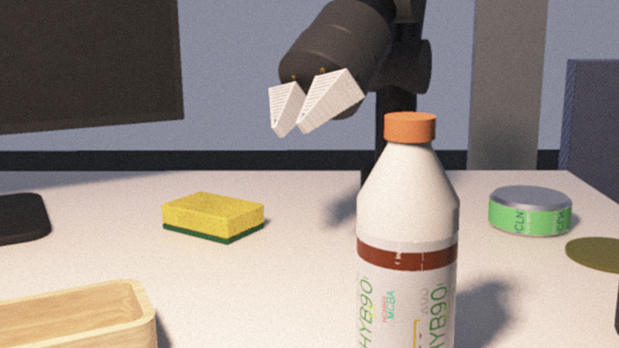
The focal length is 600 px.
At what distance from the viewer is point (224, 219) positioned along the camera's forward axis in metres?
0.604

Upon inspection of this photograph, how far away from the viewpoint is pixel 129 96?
28.24 inches

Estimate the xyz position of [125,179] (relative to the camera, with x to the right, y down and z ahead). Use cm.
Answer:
(-25.9, 0.8, 86.2)

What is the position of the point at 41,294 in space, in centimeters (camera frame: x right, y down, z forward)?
(-18.5, 8.4, 42.7)

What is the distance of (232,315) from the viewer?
0.468 metres

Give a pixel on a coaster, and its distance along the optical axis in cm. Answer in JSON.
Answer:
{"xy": [601, 252], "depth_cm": 56.5}

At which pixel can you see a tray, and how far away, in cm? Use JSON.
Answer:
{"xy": [55, 321], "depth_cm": 43.1}

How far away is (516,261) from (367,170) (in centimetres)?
24.4

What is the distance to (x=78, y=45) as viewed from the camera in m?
0.680

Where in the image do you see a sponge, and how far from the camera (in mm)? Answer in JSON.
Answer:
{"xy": [213, 217], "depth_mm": 612}

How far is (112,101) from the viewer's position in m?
0.710

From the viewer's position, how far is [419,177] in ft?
1.114

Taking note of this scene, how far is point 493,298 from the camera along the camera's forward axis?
1.597ft

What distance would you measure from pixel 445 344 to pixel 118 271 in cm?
31.7

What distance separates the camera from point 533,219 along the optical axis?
1.992 ft

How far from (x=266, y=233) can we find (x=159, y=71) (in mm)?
244

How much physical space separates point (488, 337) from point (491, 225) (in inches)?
9.62

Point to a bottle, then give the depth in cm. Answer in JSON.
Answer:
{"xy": [406, 257], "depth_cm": 34.1}
